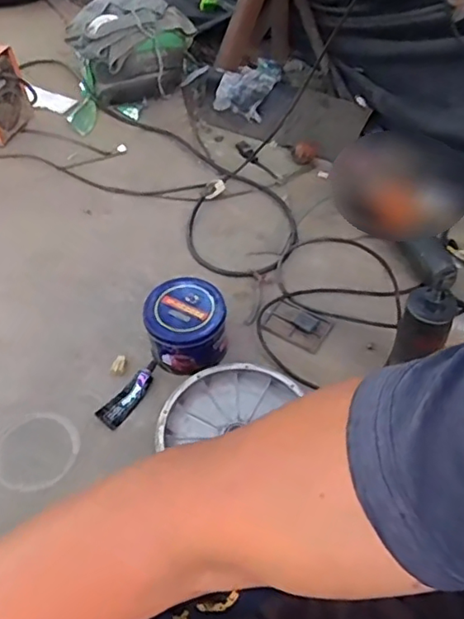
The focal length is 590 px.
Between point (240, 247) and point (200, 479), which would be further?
point (240, 247)

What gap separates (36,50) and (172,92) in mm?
495

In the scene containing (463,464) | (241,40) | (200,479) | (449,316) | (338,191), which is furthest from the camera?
(241,40)

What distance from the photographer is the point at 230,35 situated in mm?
1235

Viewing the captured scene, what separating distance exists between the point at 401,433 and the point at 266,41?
115.0cm

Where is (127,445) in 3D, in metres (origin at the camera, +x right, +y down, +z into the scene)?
(-0.142, 0.183, 0.803)

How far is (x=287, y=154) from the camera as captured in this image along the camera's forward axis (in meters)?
1.142

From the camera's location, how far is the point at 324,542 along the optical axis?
26.0 centimetres

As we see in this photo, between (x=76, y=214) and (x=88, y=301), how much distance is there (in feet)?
0.653

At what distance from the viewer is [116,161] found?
1233mm

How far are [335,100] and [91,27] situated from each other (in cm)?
51.4

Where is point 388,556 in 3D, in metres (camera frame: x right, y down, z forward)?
(0.064, 0.102, 0.252)

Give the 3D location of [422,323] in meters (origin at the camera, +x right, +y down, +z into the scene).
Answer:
(0.226, 0.017, 0.715)

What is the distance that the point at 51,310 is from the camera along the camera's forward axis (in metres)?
0.991

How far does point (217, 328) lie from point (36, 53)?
106.7 centimetres

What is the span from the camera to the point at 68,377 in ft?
2.976

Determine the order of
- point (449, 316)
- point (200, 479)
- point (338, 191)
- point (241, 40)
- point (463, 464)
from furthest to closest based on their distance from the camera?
1. point (241, 40)
2. point (338, 191)
3. point (449, 316)
4. point (200, 479)
5. point (463, 464)

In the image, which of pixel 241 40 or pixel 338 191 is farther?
pixel 241 40

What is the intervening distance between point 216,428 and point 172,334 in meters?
0.145

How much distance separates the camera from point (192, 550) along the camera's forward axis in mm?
291

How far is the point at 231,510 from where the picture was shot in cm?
27.5

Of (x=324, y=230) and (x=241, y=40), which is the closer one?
(x=324, y=230)

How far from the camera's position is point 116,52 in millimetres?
1131
